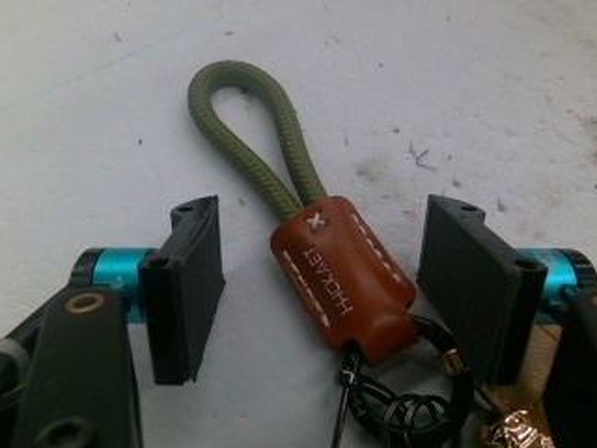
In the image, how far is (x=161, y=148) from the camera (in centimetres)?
12.6

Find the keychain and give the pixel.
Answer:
[342,275]

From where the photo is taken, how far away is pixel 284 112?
124mm

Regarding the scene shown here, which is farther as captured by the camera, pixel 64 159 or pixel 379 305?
pixel 64 159

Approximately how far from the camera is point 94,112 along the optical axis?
0.13 meters

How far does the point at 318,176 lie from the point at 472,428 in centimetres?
7.1

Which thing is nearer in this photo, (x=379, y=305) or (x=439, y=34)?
(x=379, y=305)

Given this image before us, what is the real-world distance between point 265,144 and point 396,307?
0.07 metres

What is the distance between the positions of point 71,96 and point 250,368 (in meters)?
0.11

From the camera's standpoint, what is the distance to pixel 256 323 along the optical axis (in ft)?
0.33

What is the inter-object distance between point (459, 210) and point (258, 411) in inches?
2.50

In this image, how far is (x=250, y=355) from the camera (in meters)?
0.10

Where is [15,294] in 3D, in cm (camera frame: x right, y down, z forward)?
(-7.5, 1.8, 10.4)

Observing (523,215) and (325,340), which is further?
(523,215)

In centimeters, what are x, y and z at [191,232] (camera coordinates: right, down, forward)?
(-2.1, 0.2, 7.8)

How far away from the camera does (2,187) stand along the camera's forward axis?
119mm

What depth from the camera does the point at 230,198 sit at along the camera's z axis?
4.65 inches

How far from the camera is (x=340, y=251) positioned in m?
0.10
